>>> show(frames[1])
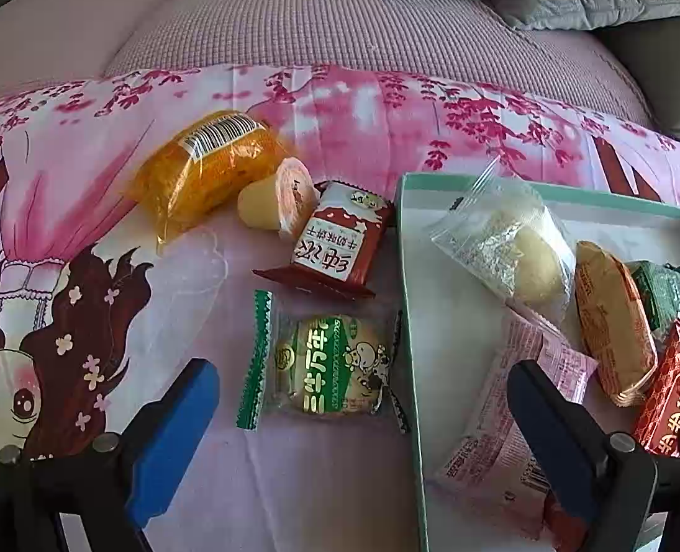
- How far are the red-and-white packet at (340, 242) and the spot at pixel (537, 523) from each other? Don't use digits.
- seventeen centimetres
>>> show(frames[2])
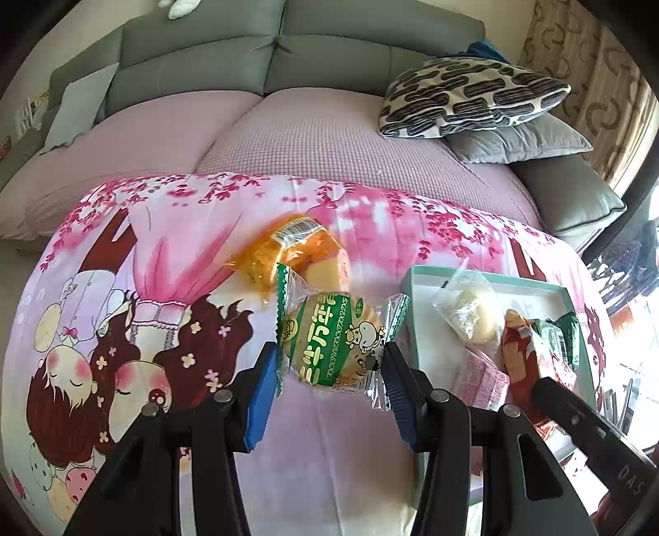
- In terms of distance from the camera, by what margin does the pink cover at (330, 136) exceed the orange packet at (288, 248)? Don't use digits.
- nineteen centimetres
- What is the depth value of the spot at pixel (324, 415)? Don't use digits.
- eighteen centimetres
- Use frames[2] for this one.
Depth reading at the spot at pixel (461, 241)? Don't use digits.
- thirty centimetres
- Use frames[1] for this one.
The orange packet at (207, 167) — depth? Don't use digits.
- twenty centimetres
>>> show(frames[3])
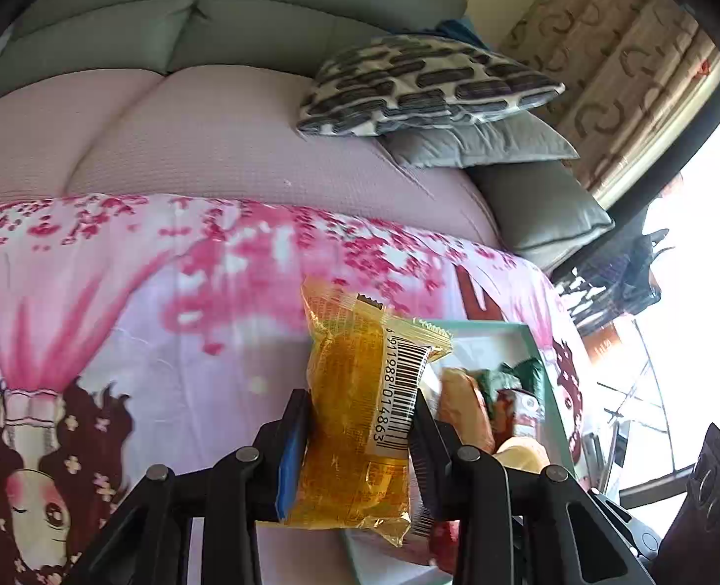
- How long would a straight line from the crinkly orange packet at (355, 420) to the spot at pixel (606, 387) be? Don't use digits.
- one hundred seventy-two centimetres
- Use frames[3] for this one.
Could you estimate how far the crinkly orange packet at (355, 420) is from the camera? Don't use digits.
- nine centimetres
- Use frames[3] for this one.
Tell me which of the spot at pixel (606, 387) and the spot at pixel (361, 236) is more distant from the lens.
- the spot at pixel (606, 387)
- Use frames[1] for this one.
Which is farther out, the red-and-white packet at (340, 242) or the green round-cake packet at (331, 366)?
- the red-and-white packet
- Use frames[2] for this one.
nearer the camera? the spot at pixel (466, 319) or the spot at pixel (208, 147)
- the spot at pixel (466, 319)
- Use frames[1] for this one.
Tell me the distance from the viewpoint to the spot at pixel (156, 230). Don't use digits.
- nineteen centimetres
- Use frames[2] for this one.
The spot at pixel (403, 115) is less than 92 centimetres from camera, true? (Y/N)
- Y
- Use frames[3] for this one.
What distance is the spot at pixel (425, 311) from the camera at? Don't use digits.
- thirty-three centimetres
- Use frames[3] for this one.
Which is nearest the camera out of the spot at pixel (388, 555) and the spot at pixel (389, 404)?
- the spot at pixel (389, 404)
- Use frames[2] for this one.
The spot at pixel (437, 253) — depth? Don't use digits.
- twenty-nine centimetres
